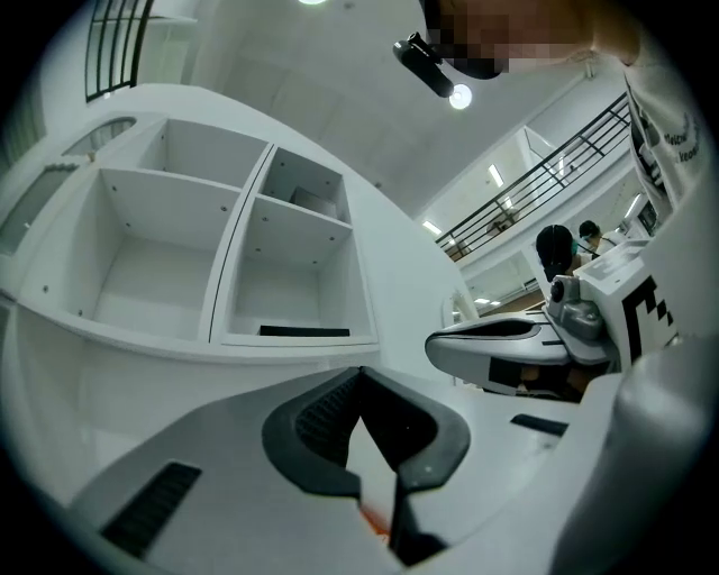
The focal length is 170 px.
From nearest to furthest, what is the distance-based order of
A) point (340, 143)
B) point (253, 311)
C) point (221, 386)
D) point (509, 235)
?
point (221, 386)
point (253, 311)
point (509, 235)
point (340, 143)

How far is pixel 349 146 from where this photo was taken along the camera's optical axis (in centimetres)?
293.4

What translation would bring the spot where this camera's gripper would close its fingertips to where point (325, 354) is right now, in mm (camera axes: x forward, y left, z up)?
(147, 63, -54)

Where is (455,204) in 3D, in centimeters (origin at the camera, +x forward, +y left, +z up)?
(385.0, -249.2, 215.2)

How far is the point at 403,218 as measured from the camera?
157.8 centimetres

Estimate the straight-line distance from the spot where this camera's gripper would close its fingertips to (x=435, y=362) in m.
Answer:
0.058

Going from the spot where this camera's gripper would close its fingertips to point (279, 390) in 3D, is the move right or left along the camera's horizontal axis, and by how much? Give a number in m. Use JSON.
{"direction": "left", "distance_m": 0.045}

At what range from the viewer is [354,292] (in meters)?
0.403

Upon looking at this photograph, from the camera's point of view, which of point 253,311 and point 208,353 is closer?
point 208,353

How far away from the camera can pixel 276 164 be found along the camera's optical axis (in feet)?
1.588

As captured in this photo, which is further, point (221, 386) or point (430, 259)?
point (430, 259)

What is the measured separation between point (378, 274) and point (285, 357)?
0.709 m

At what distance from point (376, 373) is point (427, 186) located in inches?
183.03

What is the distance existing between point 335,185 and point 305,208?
29.1 cm

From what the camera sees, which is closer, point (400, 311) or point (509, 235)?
point (400, 311)

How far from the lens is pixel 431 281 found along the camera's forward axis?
127.4 cm

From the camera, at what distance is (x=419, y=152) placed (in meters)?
3.072

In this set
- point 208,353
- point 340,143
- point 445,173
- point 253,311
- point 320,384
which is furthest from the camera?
point 445,173

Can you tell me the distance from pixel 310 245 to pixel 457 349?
0.460m

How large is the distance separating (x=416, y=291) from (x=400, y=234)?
0.543 m

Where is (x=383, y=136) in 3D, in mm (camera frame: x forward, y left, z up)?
(2807, -485, 3110)

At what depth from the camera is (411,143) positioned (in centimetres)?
292.6

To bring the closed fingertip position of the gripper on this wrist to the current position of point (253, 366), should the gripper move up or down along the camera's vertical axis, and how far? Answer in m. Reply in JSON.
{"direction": "down", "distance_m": 0.156}

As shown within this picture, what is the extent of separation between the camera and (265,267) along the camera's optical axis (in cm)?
49.6

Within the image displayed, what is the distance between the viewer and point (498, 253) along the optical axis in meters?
2.754

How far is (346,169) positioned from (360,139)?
8.063ft

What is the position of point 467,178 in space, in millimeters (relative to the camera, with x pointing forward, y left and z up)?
(3289, -2605, 2645)
